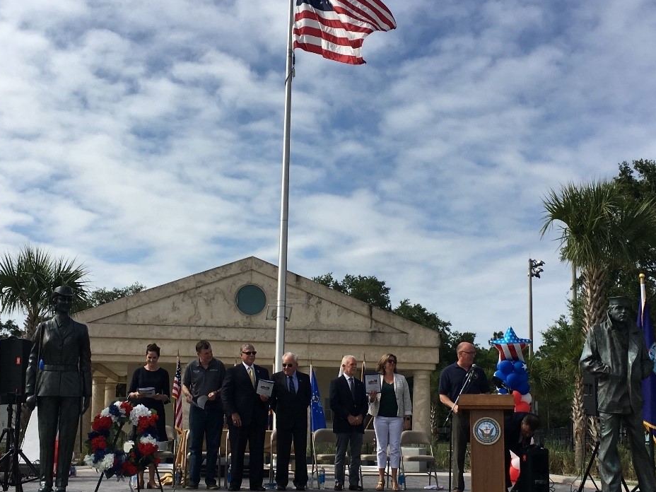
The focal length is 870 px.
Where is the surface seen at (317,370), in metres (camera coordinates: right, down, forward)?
(-0.42, 5.06, 35.21)

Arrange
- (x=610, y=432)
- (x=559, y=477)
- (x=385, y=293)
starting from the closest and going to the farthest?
(x=610, y=432) → (x=559, y=477) → (x=385, y=293)

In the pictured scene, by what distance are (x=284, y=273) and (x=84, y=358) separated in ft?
27.4

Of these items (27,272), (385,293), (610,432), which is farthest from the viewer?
(385,293)

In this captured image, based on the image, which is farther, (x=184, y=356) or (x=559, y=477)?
(x=184, y=356)

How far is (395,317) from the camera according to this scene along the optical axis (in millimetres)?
31403

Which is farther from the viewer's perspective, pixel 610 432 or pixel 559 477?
pixel 559 477

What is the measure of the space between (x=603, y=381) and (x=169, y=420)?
29.3 meters

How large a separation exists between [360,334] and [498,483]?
66.3 ft

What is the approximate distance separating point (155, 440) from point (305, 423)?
9.01 ft

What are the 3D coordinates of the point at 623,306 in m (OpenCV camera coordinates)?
(3.43, 0.70, 10.14)

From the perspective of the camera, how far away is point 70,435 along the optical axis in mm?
9976

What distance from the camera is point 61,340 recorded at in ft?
32.4

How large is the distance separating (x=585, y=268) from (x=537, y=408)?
3427 centimetres

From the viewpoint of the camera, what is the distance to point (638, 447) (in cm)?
996

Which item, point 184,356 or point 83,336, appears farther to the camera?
point 184,356

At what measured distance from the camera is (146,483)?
13.3 meters

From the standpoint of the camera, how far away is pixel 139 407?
11.0m

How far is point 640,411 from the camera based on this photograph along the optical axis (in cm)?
1001

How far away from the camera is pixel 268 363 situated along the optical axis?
31717 millimetres

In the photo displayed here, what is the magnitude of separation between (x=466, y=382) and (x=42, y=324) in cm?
567

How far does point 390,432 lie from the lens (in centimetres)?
1318

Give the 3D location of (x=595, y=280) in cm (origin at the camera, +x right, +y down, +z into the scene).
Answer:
(688, 90, 2243)
